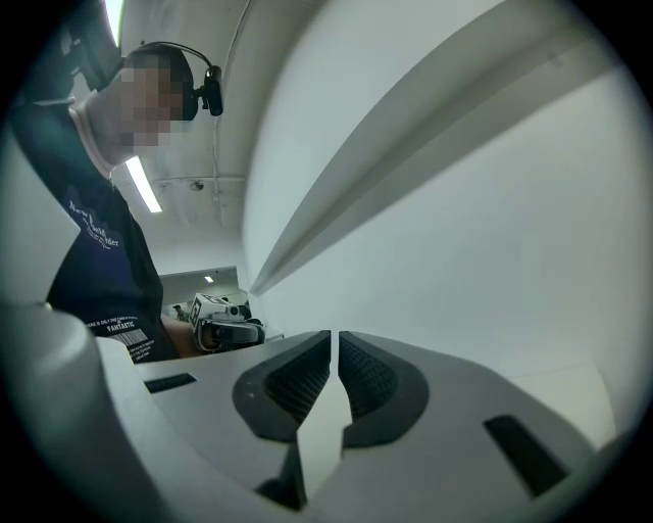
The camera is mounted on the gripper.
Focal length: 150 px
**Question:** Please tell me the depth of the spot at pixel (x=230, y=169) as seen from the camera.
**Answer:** 1767mm

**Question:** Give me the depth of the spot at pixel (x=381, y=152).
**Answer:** 391mm

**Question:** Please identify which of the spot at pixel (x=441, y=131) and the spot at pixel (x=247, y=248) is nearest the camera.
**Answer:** The spot at pixel (x=441, y=131)

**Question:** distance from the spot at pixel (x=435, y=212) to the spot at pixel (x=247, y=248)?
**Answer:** 2408mm

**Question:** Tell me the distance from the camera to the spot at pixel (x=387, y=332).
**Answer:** 480mm

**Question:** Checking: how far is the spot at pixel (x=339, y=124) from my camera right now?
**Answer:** 331mm

